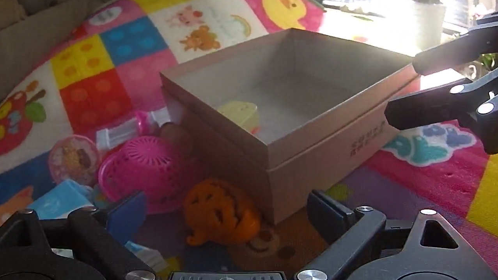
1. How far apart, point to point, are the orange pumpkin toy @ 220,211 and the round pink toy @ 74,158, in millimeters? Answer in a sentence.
As the crow flies, the orange pumpkin toy @ 220,211 to the round pink toy @ 74,158 is 160 millimeters.
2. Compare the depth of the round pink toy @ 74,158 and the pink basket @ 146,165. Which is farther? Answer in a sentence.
Ranking the round pink toy @ 74,158 and the pink basket @ 146,165 by depth, the farther comes out as the round pink toy.
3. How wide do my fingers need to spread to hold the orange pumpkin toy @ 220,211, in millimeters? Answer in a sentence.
In reality, the orange pumpkin toy @ 220,211 is 53 millimeters wide.
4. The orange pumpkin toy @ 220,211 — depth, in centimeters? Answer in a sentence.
The orange pumpkin toy @ 220,211 has a depth from the camera of 18.5 centimeters.
